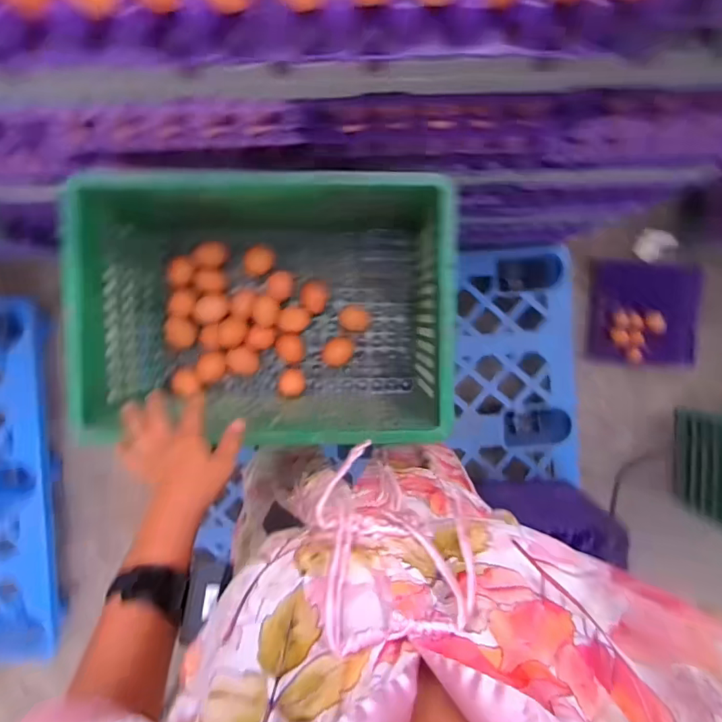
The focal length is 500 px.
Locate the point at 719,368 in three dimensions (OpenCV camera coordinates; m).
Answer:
(1.066, 0.021, 1.467)

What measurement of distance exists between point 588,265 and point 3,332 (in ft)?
5.48

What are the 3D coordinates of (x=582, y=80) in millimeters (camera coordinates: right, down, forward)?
(206, -260, 452)

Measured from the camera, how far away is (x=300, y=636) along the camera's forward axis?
0.27m

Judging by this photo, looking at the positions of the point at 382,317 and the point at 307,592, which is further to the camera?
the point at 382,317

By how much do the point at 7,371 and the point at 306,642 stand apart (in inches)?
58.40

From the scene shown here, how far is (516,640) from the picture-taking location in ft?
0.82

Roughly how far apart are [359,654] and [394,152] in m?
0.56

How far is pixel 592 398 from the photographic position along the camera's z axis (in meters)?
1.50

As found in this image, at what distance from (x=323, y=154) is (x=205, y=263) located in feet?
0.88

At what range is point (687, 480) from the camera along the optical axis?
56.18 inches

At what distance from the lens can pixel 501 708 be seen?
0.679 ft

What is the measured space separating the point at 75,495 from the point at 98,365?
1.07 m

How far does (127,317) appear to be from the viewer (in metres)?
0.70

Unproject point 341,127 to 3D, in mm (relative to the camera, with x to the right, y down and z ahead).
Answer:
(-21, -259, 550)

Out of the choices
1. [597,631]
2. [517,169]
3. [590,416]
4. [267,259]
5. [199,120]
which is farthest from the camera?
[590,416]

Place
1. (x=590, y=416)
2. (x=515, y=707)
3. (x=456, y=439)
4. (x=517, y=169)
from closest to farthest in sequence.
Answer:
(x=515, y=707)
(x=517, y=169)
(x=456, y=439)
(x=590, y=416)

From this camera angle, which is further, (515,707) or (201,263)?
(201,263)

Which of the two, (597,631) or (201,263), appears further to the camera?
(201,263)

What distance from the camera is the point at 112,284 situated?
26.68 inches

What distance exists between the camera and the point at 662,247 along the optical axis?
1.43 m

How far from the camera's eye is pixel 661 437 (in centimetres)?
146.7

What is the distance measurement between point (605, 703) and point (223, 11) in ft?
1.58
